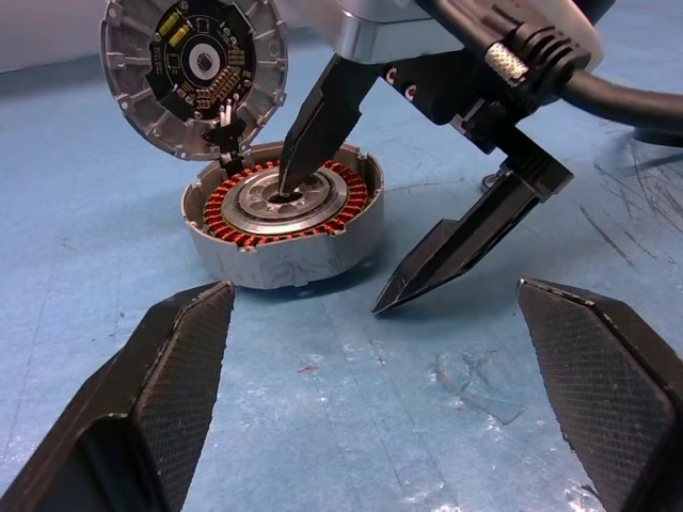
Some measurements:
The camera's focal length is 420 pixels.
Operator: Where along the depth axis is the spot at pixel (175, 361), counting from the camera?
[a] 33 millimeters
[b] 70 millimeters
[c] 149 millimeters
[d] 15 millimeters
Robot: [b] 70 millimeters
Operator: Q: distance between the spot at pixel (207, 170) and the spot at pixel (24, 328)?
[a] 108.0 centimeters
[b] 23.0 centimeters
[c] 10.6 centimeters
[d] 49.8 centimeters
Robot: [c] 10.6 centimeters
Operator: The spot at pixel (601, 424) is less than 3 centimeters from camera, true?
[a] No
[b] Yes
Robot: [a] No
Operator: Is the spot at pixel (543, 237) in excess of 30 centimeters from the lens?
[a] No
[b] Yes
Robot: [a] No
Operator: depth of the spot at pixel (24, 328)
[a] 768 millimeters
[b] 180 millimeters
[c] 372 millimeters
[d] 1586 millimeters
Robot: [b] 180 millimeters
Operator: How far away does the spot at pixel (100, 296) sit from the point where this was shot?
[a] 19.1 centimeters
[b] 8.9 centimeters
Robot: [a] 19.1 centimeters
